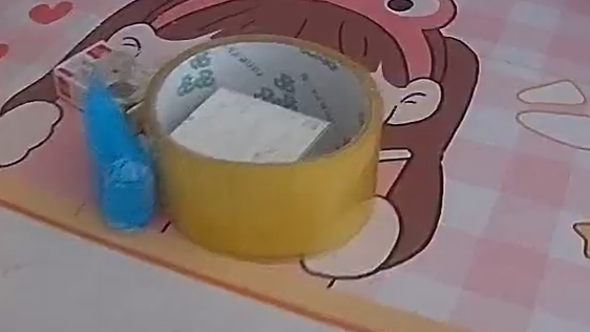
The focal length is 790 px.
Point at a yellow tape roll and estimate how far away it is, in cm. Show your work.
Location: (261, 211)
Opposite edges: (151, 148), (378, 148)
Apparent span = 378 − 151 = 227 px
True span ≈ 7.8 cm
Distance = focal length × true span ÷ apparent span = 790 × 7.8 ÷ 227 = 27.1 cm
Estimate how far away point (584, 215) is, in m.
0.299
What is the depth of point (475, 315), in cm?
26.3
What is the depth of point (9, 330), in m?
0.249
